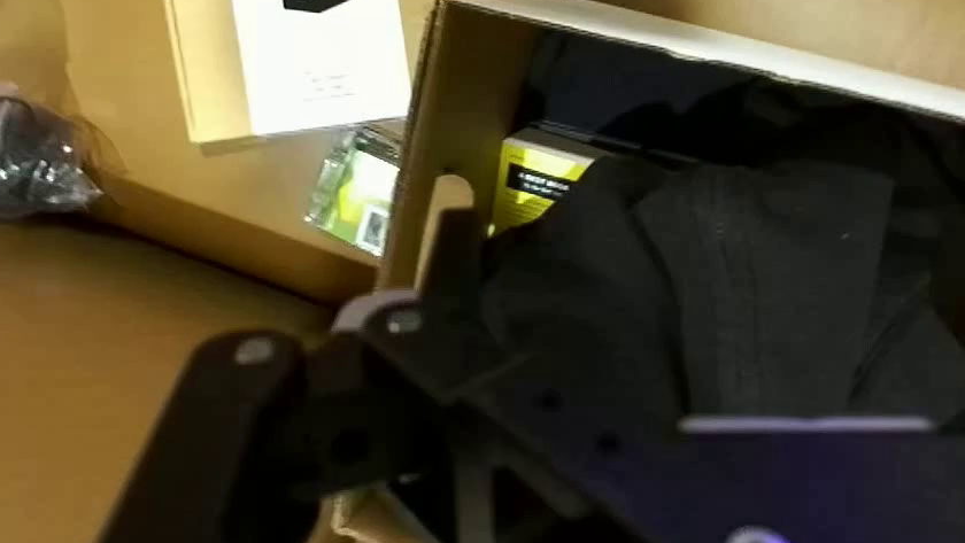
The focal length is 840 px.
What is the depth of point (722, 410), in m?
0.447
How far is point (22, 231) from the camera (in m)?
0.713
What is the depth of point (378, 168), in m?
0.664
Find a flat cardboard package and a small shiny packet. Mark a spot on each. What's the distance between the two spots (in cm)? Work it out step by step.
Flat cardboard package: at (310, 33), depth: about 70.0 cm
Small shiny packet: at (356, 193), depth: about 67.0 cm
Gap in the image plane: about 13.9 cm
Depth gap = 70.0 - 67.0 = 3.0 cm
Distance = sqrt(gap in the image plane^2 + depth gap^2) = sqrt(13.9^2 + 3.0^2) = 14.2 cm
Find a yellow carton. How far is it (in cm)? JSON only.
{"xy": [534, 181], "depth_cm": 61.6}
